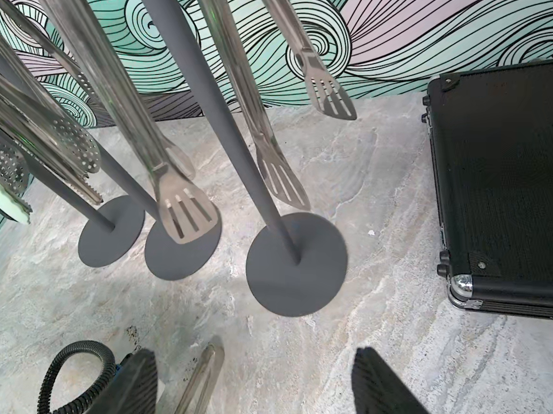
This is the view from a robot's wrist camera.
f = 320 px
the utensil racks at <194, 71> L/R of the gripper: left
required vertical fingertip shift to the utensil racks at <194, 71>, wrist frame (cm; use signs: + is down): -5.2
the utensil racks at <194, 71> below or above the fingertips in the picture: above
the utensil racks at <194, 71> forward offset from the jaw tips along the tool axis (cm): 16.5
